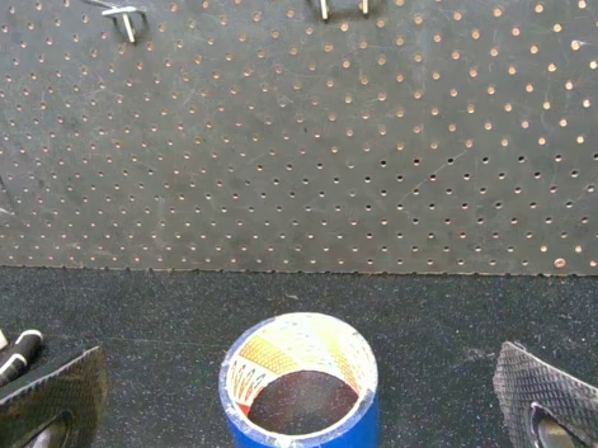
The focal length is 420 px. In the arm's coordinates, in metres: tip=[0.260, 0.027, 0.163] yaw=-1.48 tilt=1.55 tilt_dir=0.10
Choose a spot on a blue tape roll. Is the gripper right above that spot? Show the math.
Blue tape roll: at (299, 381)
Where the gripper would land: below the picture
Offset right in the picture ≈ -0.021 m
Offset up in the picture ≈ 0.122 m
Picture right, in the arm's axes = (cos(yaw), sin(yaw)) = (cos(-1.48), sin(-1.48)) = (0.091, -0.996)
Picture up, in the arm's axes = (-sin(yaw), cos(yaw)) = (0.996, 0.091)
Move = offset right × picture right + offset up × picture up = -0.021 × (0.091, -0.996) + 0.122 × (0.996, 0.091) = (0.120, 0.032) m
Target = tip + move = (0.260, 0.027) + (0.120, 0.032) = (0.380, 0.059) m
Distance to move = √(0.120² + 0.032²) = 0.124 m
Lined up (within 0.02 m)? 0.124 ≥ 0.02, so no
